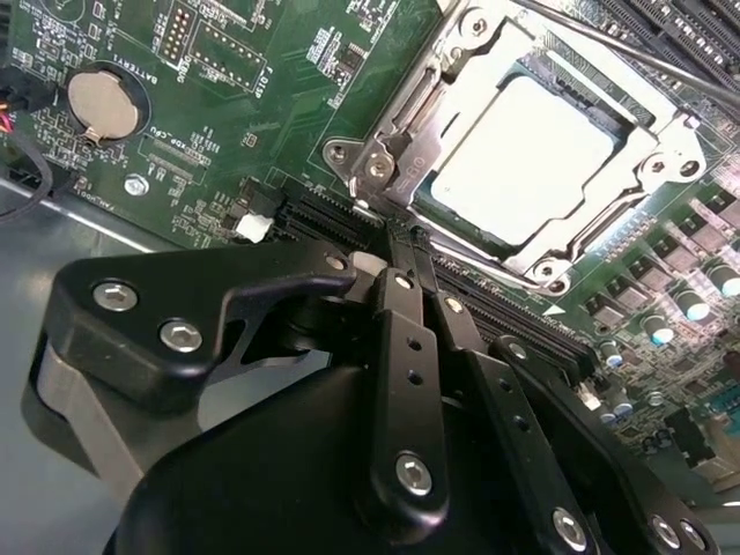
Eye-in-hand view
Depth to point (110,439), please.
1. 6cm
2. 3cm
1
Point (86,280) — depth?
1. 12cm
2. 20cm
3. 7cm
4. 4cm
3
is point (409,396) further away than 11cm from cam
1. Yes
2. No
2
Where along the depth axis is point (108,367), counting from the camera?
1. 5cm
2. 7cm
2
